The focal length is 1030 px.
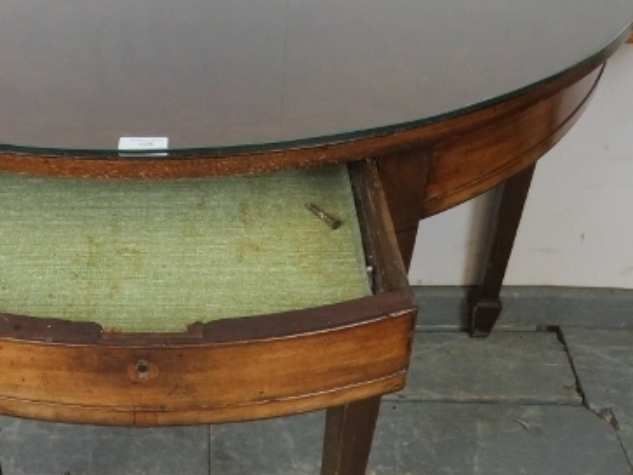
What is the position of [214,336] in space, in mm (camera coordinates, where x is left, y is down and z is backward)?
(83, 81, -833)

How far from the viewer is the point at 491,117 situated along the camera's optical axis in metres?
0.90

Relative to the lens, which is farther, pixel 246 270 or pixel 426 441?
pixel 426 441

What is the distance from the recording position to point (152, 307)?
0.94 m

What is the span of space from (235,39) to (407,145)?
0.19 metres

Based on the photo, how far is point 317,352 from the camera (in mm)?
860

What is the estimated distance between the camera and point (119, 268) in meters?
0.97

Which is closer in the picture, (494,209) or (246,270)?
(246,270)

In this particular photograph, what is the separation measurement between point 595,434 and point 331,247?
0.77 metres

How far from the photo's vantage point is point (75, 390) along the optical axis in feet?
2.82

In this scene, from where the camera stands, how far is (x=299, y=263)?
3.22ft

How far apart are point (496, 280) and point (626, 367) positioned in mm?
256

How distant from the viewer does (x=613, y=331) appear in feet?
5.88

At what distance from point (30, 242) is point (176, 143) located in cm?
25

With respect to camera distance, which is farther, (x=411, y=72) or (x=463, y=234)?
(x=463, y=234)

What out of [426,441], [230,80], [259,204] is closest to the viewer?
[230,80]

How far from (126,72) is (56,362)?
0.26 meters

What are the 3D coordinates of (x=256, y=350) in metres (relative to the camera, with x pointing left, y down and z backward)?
(0.05, 0.09, -0.84)

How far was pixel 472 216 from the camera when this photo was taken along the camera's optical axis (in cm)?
166

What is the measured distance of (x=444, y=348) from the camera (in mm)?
1725

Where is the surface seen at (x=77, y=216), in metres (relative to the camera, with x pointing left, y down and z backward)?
(0.24, -0.02, -1.02)

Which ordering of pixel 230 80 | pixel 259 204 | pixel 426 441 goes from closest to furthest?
pixel 230 80
pixel 259 204
pixel 426 441

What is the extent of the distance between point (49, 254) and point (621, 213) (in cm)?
102
